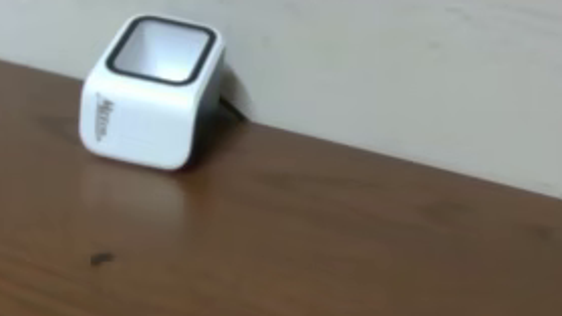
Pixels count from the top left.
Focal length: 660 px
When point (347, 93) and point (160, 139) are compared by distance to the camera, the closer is point (160, 139).
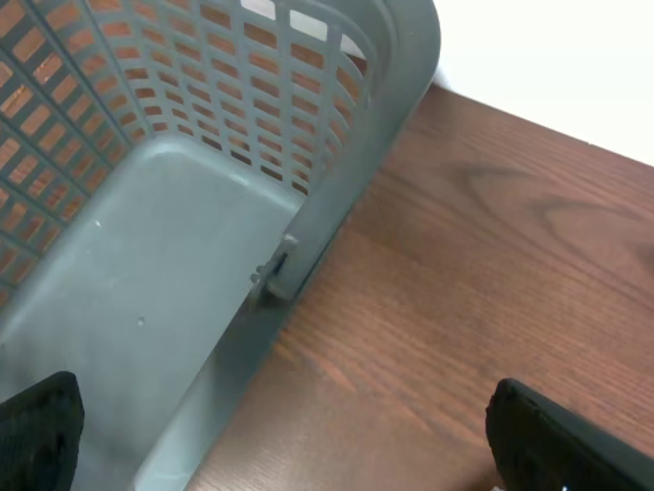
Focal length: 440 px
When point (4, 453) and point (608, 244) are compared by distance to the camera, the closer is point (4, 453).
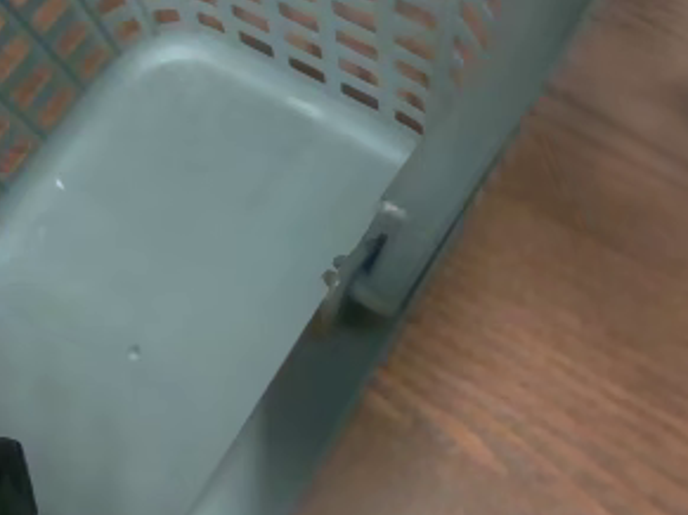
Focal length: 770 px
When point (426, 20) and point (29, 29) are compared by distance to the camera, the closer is point (426, 20).
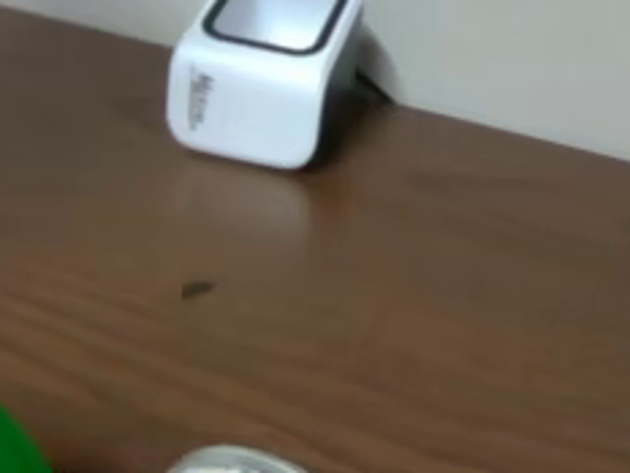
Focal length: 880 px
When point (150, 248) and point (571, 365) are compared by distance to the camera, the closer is point (571, 365).
